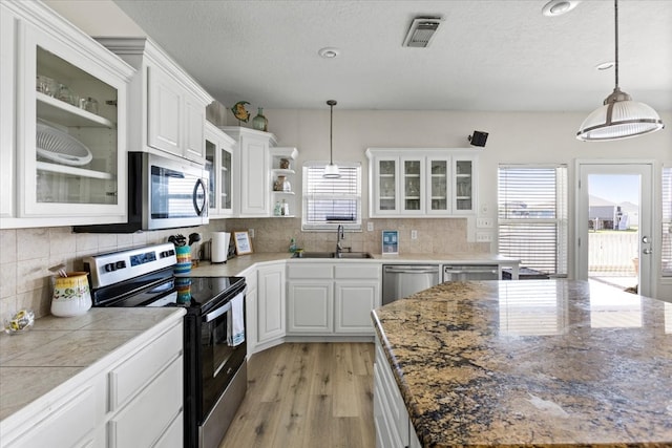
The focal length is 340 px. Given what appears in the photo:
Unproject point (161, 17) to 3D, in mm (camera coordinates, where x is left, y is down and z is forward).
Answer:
(1117, -1322, 2168)

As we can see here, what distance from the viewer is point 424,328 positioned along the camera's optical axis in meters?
1.29

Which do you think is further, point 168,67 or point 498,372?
point 168,67

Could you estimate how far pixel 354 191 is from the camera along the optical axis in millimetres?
4102

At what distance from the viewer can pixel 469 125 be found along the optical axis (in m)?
4.07

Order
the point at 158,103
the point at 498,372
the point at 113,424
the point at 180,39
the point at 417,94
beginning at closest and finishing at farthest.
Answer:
1. the point at 498,372
2. the point at 113,424
3. the point at 158,103
4. the point at 180,39
5. the point at 417,94

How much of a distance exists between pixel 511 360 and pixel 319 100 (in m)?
3.28

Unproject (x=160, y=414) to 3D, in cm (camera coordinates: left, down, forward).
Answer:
(75, 81, 144)

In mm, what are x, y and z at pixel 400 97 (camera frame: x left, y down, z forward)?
(-683, -1345, 3590)

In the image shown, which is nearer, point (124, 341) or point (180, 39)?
point (124, 341)

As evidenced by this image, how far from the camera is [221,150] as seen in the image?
3098mm

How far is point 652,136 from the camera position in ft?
13.3

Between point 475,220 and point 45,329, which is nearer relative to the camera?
point 45,329

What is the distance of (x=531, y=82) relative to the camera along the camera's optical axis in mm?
3199

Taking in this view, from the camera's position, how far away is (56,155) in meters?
1.33

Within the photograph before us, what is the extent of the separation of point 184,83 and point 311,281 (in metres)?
2.08

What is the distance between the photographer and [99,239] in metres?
1.91

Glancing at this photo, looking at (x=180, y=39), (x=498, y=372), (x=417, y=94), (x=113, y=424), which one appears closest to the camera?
(x=498, y=372)

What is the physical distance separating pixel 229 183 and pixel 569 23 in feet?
9.78

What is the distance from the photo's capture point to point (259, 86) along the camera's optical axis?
330cm

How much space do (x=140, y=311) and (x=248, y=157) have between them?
2.21 metres

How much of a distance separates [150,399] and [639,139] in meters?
5.40

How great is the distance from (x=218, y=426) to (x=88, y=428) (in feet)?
3.36
